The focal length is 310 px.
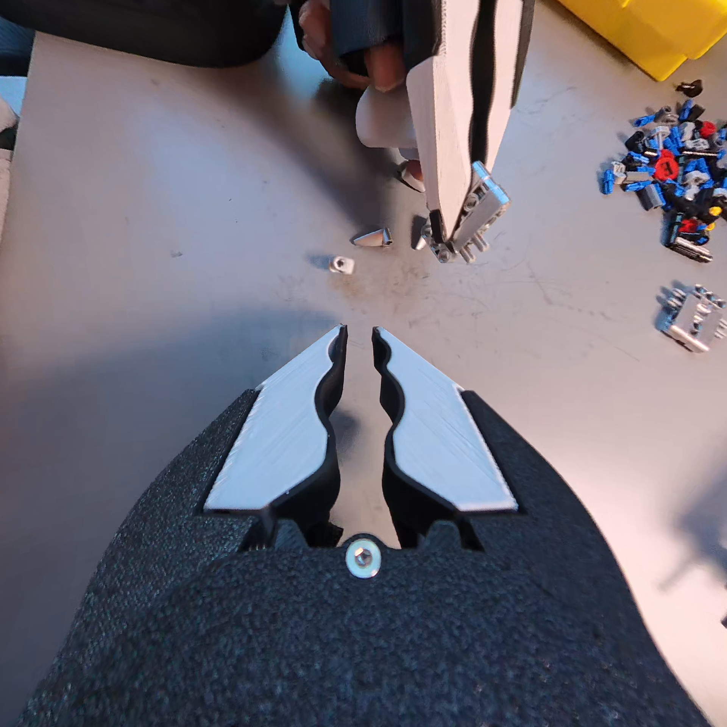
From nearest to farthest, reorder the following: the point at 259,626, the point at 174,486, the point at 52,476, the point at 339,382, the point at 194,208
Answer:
the point at 259,626 → the point at 174,486 → the point at 339,382 → the point at 52,476 → the point at 194,208

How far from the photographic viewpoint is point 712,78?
0.245 meters

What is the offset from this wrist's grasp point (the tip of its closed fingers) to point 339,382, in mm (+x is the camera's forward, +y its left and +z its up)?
(-31, 10, -22)

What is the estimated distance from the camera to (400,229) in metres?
0.189

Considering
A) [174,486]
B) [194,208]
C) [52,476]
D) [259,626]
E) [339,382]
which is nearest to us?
[259,626]

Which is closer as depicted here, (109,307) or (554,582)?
(554,582)

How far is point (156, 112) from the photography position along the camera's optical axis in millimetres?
189

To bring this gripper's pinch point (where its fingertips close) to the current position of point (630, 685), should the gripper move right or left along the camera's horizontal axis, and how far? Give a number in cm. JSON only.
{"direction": "right", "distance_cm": 3.4}

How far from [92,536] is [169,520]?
125 millimetres

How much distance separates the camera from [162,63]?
0.645ft

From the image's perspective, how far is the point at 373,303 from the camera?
177mm

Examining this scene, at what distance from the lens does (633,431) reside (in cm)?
17.6

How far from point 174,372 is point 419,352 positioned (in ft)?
0.432

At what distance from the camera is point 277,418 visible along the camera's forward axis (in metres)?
0.086

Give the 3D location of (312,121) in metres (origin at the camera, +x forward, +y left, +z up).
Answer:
(0.199, 0.033, 0.158)

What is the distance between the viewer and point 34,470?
0.142 m

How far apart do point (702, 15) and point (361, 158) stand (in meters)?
0.232

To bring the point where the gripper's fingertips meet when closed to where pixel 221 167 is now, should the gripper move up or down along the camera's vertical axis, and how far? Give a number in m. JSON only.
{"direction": "up", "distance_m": 0.105}

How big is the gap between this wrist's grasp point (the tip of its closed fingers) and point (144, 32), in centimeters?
23.3

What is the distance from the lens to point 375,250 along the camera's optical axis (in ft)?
0.606

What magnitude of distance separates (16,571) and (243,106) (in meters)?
0.274

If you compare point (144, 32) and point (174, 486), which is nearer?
point (174, 486)

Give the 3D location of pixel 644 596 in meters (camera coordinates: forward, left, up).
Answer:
(0.158, -0.146, -0.121)

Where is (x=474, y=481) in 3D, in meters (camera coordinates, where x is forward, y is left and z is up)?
(0.069, -0.025, -0.027)

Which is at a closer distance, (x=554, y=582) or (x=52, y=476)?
(x=554, y=582)

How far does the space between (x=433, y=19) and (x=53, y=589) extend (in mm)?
269

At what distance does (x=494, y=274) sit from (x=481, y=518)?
6.45 inches
